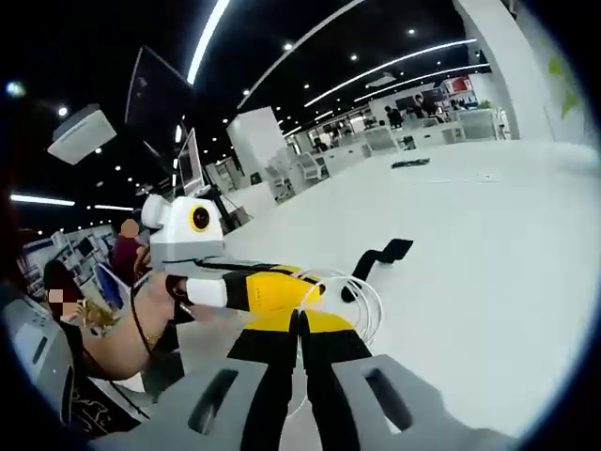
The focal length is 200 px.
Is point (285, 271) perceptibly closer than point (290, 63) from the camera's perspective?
Yes

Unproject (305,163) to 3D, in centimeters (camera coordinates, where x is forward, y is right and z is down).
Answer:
(348.3, 12.7, -111.2)

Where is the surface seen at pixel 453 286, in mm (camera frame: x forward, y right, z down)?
(152, 159, 63)

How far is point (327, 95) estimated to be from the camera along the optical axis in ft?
14.127

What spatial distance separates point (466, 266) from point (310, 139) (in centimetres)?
512.2

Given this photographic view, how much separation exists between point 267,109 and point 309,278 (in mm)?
5160

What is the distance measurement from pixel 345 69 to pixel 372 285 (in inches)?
194.18

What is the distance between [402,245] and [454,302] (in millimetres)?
124

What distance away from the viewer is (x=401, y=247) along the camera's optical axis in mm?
246

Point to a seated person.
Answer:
(127, 249)

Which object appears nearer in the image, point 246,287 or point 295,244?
point 246,287

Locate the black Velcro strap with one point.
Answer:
(380, 256)

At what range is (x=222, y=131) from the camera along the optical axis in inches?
185.56

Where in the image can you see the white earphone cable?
[363, 299]

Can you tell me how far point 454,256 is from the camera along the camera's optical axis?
185mm

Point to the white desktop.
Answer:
[489, 272]

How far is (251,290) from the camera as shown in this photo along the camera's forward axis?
0.125m

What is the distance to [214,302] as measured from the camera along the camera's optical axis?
4.95 inches

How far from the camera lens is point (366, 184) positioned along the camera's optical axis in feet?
1.989

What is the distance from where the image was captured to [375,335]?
0.149 meters

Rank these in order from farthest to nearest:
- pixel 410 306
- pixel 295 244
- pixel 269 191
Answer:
1. pixel 269 191
2. pixel 295 244
3. pixel 410 306
